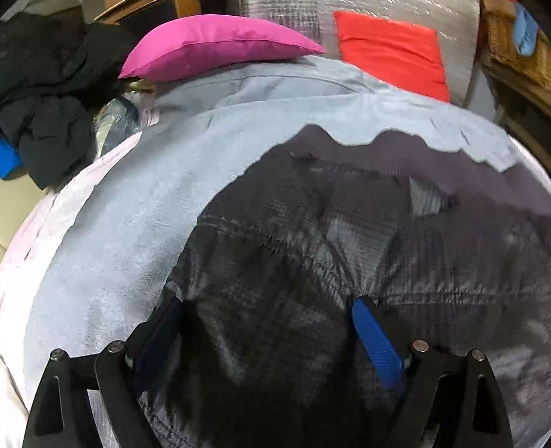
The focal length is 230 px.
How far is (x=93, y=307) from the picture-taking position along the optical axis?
145mm

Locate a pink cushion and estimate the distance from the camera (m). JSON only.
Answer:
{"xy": [211, 45], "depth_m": 0.322}

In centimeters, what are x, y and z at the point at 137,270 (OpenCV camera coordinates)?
(-11.6, 3.8, 16.6)

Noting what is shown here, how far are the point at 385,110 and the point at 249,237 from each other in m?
0.411

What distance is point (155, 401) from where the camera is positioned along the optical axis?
73 millimetres

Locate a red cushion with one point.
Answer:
[390,49]

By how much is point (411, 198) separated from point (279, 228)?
0.323 ft

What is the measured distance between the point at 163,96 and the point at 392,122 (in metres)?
0.472

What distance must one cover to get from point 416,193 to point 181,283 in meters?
0.166

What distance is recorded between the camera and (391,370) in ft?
0.201

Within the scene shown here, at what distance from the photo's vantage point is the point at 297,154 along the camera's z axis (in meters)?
0.192

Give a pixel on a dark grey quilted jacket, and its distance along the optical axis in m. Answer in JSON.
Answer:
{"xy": [342, 263], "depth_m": 0.115}

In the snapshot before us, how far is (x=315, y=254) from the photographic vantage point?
0.117 metres

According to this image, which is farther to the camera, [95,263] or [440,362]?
[95,263]

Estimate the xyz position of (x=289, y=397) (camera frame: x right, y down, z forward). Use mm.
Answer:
(6, 71, 75)

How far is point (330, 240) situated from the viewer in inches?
4.76

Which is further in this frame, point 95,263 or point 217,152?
point 217,152

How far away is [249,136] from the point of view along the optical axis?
31.4 cm

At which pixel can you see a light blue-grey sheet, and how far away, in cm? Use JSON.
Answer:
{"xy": [124, 218], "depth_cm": 22.0}

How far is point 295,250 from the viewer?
11.9 centimetres

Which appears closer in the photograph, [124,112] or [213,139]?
[213,139]
